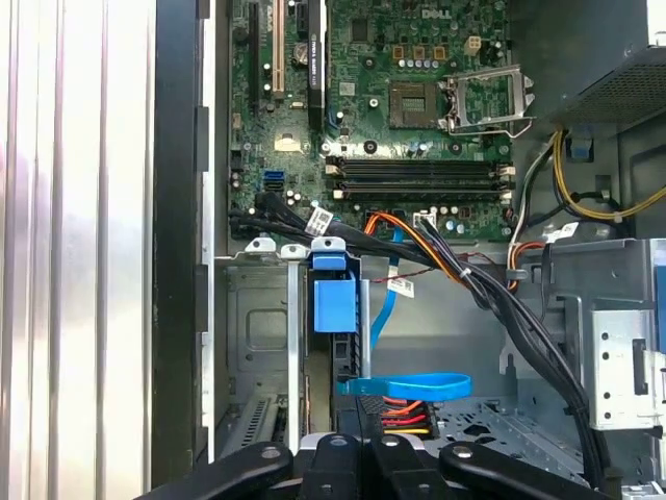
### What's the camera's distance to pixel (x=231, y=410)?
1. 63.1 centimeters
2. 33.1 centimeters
2. 33.1 centimeters

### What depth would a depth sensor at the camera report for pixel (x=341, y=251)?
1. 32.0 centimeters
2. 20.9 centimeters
2. 20.9 centimeters

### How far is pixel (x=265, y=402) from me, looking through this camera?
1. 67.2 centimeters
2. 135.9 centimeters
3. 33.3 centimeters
3. 33.3 centimeters

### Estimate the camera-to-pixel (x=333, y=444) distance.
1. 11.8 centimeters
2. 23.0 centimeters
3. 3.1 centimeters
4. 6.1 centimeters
1. 11.8 centimeters

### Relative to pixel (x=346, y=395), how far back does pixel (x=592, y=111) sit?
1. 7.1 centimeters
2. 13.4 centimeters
2. 13.4 centimeters

